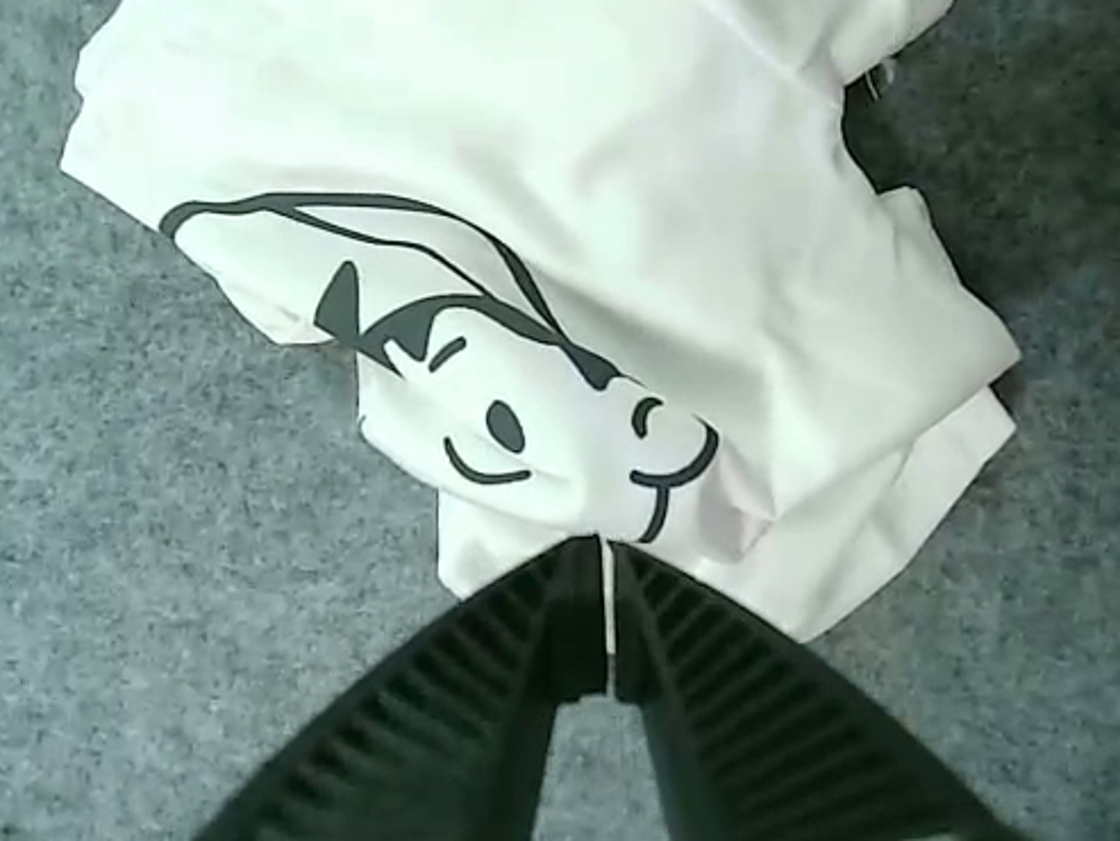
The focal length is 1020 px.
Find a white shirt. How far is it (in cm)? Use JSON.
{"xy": [480, 114], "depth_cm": 20.8}
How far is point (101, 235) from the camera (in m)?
0.271
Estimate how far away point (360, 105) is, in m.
0.208
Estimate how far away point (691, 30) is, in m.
0.203
